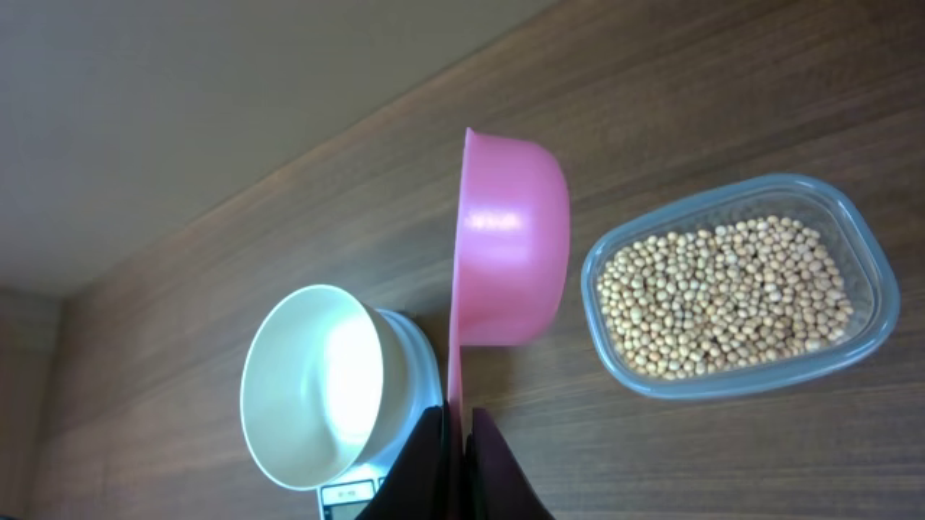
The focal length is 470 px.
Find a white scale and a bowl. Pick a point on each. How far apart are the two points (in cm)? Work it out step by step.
White scale: at (344, 496), depth ≈ 44.0 cm
Bowl: at (785, 195), depth ≈ 28.0 cm
Difference across the image ≈ 40.2 cm
Depth difference = 44.0 − 28.0 = 16.0 cm
Distance = √(difference across the image² + depth difference²) = √(40.2² + 16.0²) = 43.3 cm
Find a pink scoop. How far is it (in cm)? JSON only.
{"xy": [512, 224], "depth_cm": 9.9}
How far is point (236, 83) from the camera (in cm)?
51.6
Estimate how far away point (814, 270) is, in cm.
28.8
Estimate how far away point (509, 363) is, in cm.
41.3
